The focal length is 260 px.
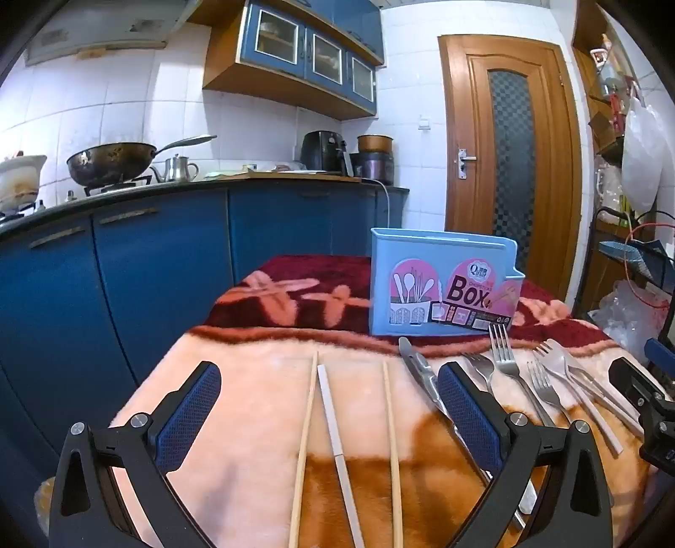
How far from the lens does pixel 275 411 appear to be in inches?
6.66

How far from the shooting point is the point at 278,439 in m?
0.15

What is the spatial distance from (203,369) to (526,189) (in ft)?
5.32

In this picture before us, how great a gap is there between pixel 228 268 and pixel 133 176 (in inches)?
17.87

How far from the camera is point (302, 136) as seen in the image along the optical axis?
1429 millimetres

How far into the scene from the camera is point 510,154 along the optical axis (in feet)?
3.47

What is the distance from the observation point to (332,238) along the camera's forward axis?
1.08 meters

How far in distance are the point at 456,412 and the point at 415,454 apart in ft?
0.23

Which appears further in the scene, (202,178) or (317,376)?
(202,178)

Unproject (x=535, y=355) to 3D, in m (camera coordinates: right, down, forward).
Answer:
(0.220, 0.073, 0.210)

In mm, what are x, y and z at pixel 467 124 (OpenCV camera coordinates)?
(771, -933, 1120)

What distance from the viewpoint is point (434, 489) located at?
106mm

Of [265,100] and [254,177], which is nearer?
[254,177]

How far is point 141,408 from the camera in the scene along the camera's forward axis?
0.15 m

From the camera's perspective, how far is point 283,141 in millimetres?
1326

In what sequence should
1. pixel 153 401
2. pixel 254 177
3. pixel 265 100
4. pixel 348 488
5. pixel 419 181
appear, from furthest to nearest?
1. pixel 419 181
2. pixel 265 100
3. pixel 254 177
4. pixel 153 401
5. pixel 348 488

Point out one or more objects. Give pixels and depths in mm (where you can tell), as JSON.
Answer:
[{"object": "metal knife", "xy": [422, 374], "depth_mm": 199}, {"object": "light blue utensil box", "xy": [443, 282], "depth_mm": 249}, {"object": "wok", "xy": [110, 162]}]

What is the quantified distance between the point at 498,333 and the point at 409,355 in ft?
0.34
